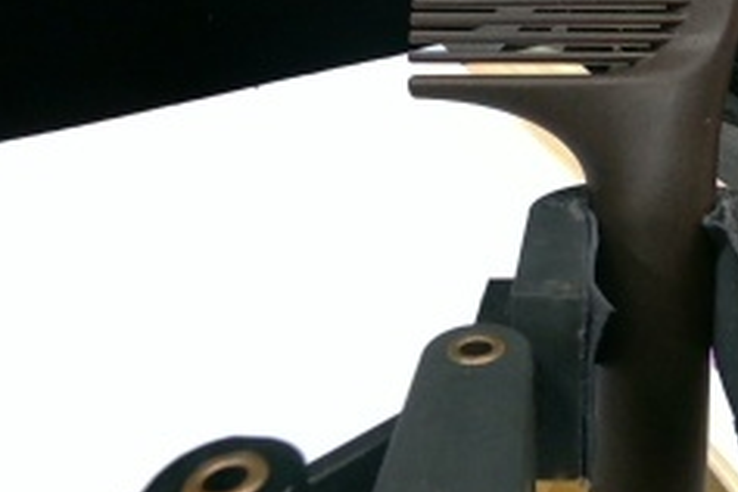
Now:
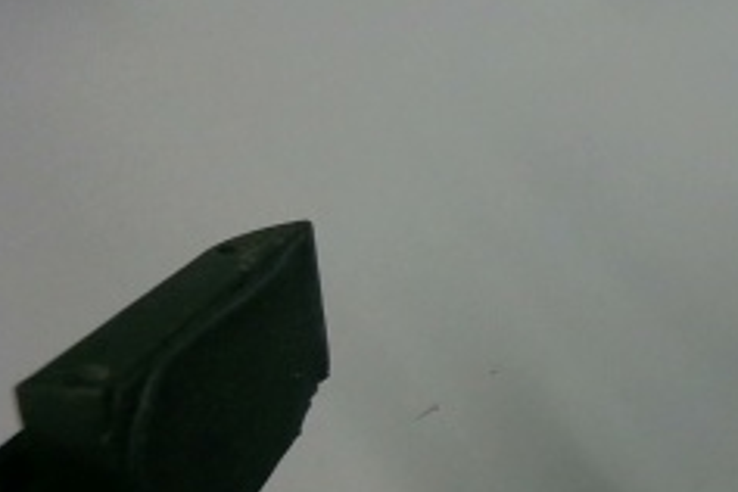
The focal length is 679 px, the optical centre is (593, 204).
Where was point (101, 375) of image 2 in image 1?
on the gripper
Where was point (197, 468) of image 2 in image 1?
on the gripper
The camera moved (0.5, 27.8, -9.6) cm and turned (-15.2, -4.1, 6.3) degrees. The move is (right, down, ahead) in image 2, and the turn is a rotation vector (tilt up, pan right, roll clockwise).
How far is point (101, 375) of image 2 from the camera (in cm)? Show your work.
Match in image 1: it moves with the camera, so can't triangulate
Depth by eye ≈ 5.4 cm
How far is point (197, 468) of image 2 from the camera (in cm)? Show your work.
Match in image 1: it moves with the camera, so can't triangulate
Depth by eye ≈ 6.1 cm
